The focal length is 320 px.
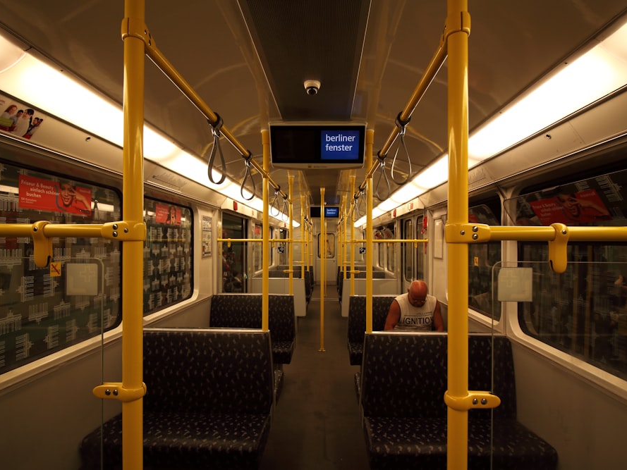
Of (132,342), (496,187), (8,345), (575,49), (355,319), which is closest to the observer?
(132,342)

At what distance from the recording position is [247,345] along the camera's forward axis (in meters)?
2.39

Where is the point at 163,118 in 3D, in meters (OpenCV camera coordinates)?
(-1.14, -0.89, 2.41)

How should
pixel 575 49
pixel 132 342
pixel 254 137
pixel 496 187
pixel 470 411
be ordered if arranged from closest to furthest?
pixel 132 342 < pixel 575 49 < pixel 470 411 < pixel 496 187 < pixel 254 137

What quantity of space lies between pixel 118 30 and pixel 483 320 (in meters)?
3.64

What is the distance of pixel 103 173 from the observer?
2.31m

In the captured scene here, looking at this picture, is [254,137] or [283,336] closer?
[254,137]

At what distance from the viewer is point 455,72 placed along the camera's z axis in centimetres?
90

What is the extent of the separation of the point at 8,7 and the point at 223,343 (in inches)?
84.1

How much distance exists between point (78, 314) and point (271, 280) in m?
3.90

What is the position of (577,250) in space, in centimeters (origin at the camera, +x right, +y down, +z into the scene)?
(183, 11, 217)

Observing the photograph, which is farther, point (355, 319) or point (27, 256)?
point (355, 319)

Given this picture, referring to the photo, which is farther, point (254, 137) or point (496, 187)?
point (254, 137)

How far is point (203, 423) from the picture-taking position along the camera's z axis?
2.24 meters

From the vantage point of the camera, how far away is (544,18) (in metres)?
1.31

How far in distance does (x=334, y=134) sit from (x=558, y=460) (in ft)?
7.86

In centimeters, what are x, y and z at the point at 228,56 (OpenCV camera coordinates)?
(-50, -107, 189)

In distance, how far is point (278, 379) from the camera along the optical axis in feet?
9.63

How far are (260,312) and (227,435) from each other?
2.17 m

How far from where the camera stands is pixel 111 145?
2199mm

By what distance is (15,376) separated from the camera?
69.8 inches

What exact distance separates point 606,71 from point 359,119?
174 cm

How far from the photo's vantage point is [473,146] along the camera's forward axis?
256 centimetres
